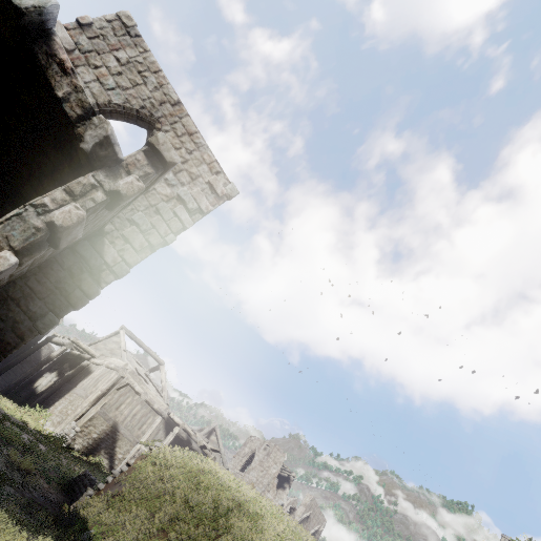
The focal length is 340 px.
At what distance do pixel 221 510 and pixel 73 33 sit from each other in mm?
12585

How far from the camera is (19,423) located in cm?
1509

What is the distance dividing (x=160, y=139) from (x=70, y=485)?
1346cm

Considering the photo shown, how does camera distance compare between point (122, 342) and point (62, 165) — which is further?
point (122, 342)

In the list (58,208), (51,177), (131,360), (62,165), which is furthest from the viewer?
(131,360)

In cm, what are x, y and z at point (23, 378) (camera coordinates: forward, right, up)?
(2160, -1643, -720)

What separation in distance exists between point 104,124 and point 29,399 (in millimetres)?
26743

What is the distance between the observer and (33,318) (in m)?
7.56

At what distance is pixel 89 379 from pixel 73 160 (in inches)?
861

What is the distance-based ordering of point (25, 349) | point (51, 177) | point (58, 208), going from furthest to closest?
point (25, 349)
point (51, 177)
point (58, 208)

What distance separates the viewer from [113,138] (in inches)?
170

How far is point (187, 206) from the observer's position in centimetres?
1037

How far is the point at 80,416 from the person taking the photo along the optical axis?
19.5 m

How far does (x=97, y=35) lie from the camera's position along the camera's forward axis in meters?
9.30

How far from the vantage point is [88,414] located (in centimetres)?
1874

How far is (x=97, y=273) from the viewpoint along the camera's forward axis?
8544mm

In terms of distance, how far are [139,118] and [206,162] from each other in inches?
90.5

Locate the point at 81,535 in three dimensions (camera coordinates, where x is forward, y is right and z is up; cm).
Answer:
(699, -413, -578)

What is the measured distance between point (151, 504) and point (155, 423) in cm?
1700

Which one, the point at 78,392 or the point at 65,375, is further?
the point at 65,375

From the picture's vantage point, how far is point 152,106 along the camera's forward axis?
1010 centimetres

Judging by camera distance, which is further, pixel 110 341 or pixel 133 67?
pixel 110 341

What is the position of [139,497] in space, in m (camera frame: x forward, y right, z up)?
(8.47, -3.45, -5.94)
